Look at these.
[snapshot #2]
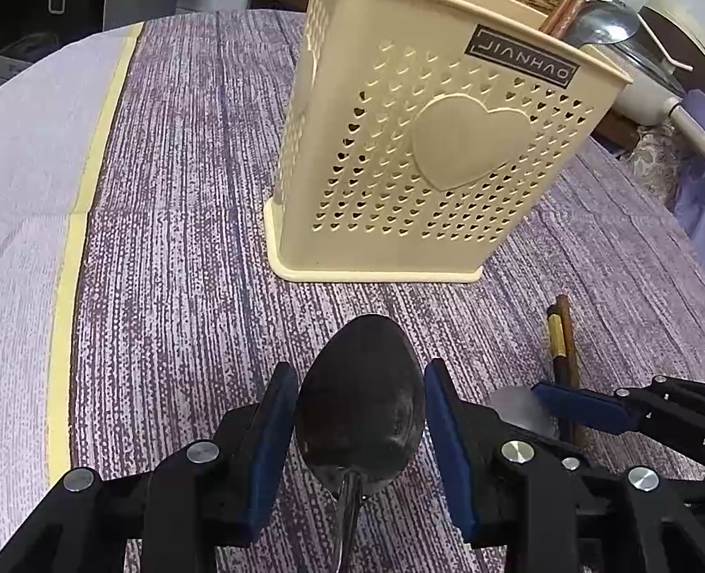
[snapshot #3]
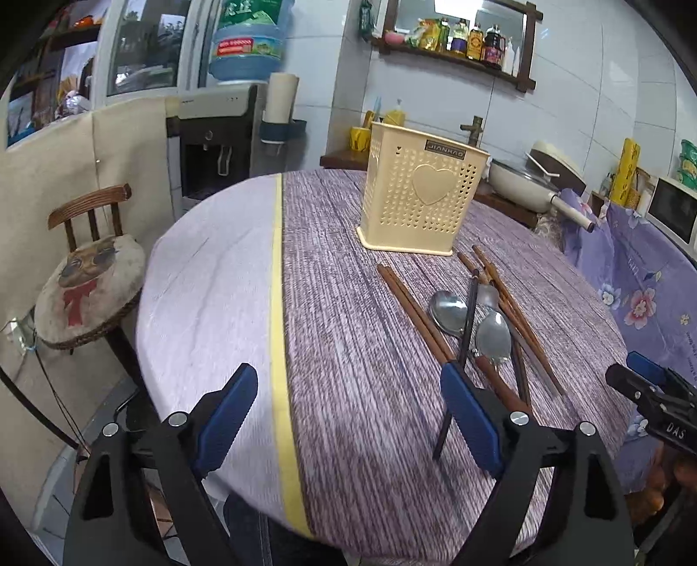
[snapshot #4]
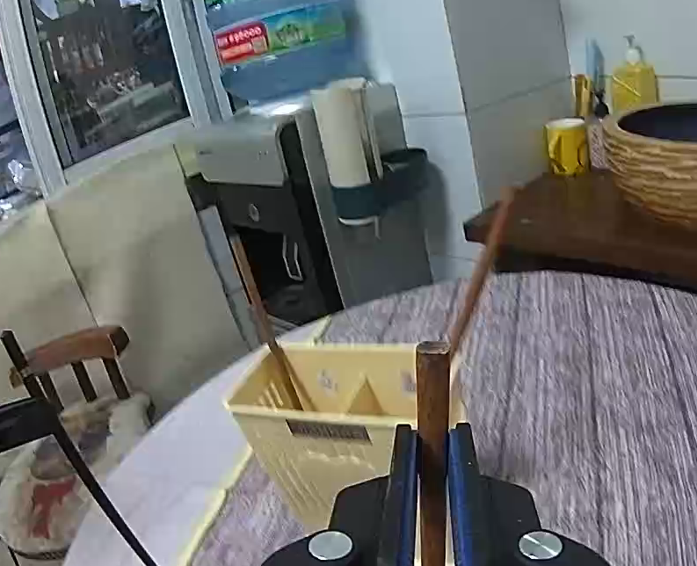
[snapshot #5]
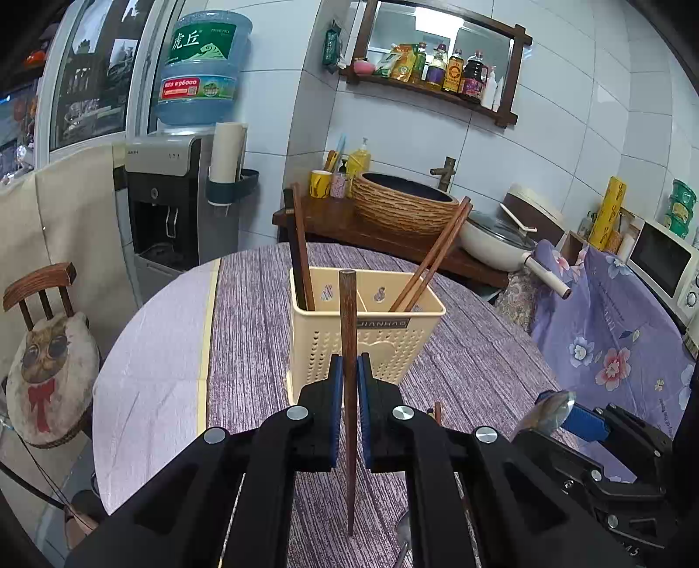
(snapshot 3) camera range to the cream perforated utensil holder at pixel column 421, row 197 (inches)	11.5
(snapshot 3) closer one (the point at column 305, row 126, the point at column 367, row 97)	point at column 305, row 126
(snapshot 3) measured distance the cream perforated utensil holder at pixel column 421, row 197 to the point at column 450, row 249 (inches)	3.9
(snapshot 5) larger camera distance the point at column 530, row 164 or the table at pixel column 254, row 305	point at column 530, row 164
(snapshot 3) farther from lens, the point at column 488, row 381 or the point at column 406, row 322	point at column 406, row 322
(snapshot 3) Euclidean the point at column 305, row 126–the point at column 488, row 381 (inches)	36.2
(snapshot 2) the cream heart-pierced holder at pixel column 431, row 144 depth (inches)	6.4
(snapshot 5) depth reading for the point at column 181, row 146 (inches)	19.7
